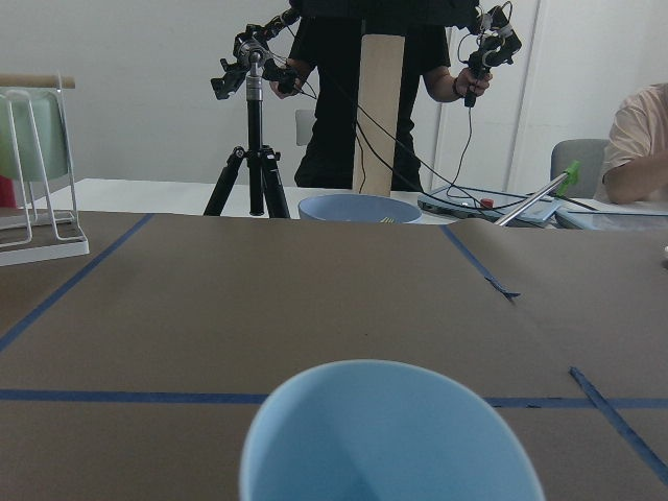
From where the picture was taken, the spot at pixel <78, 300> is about 0.408 m away.
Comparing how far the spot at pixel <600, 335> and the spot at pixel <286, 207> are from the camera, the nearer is the spot at pixel <600, 335>.
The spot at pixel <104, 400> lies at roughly 0.289 m from the camera.
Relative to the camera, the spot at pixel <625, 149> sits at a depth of 1.371 m.
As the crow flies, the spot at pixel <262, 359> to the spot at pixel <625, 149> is 1.401 m.
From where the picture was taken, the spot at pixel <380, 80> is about 1.184 m away.
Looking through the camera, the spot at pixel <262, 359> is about 0.340 m away.
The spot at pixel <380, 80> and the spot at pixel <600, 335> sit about 0.929 m from each other.
